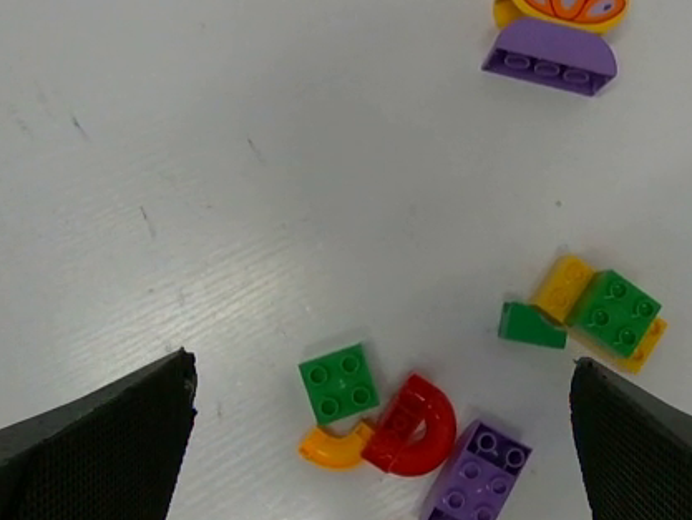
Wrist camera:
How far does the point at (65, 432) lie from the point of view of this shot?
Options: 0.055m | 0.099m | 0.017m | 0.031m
0.099m
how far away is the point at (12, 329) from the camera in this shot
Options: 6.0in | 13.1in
13.1in
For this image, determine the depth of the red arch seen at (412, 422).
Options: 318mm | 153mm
318mm
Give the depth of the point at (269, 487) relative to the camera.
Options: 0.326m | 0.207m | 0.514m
0.326m
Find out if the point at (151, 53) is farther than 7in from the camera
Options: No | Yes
Yes
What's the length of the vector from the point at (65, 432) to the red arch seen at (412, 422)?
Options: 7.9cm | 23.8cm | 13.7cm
23.8cm
